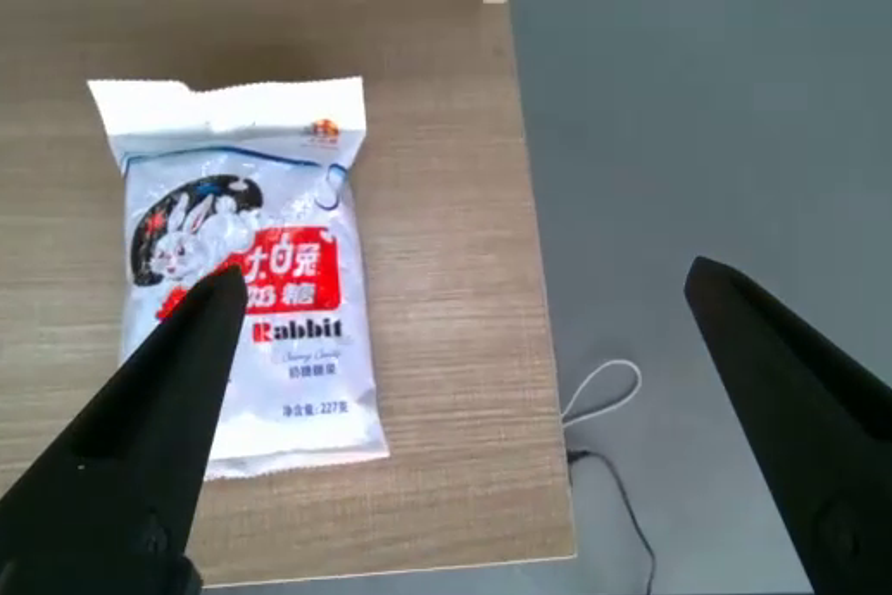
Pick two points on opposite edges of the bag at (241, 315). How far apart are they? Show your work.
Physical size ≈ 19.7 cm
Endpoints: (226, 88), (253, 475)
Size in the image = √((253 - 226)² + (475 - 88)²) = 388 px
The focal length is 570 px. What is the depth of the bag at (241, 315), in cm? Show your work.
Distance = focal length · physical size / size in the image = 570 · 19.7 / 388 = 28.9 cm
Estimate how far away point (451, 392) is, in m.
0.305
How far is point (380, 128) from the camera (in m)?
0.341
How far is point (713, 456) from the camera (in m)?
1.045
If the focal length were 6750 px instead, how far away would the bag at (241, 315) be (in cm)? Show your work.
Distance = focal length · physical size / size in the image = 6750 · 19.7 / 388 = 342.7 cm
